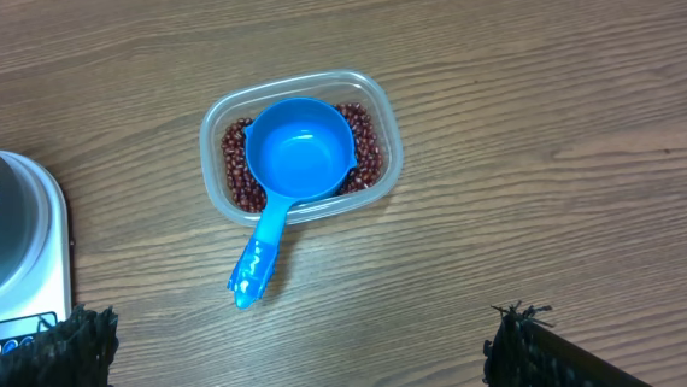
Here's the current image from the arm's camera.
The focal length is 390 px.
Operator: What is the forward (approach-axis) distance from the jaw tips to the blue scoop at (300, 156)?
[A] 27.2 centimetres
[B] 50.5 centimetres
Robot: A
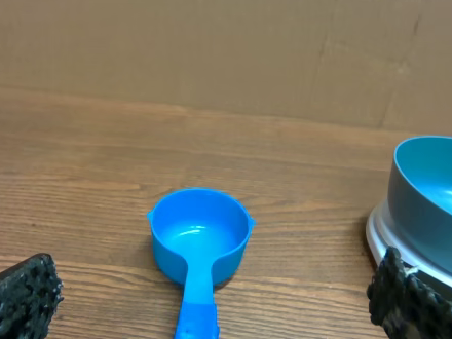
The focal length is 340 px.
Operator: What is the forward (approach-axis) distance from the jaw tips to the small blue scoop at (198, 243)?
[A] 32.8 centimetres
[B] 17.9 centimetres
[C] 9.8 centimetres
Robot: B
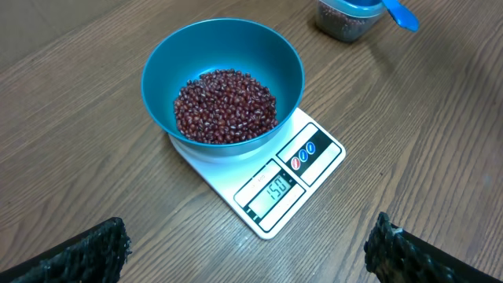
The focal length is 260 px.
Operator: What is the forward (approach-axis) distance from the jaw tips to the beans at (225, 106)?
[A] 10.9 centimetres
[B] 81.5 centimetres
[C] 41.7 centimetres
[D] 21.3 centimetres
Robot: D
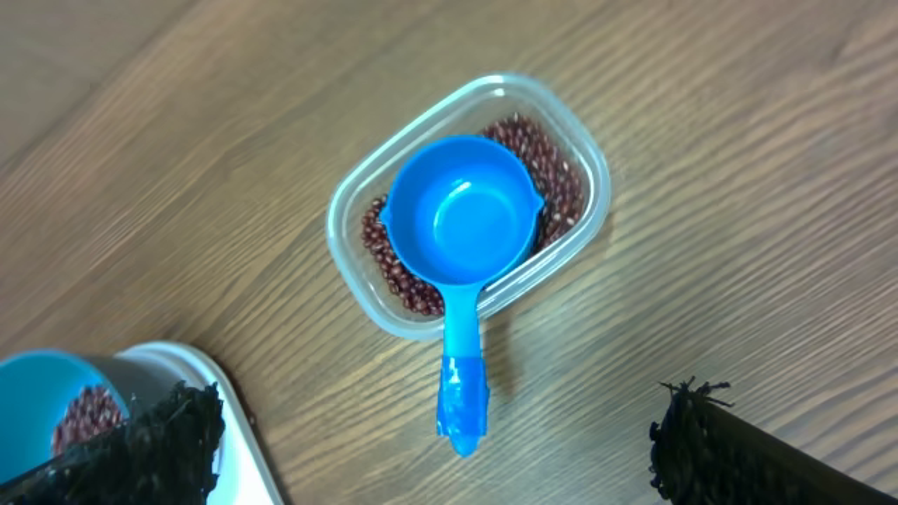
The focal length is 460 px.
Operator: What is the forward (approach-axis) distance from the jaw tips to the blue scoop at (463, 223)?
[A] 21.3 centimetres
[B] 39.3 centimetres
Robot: A
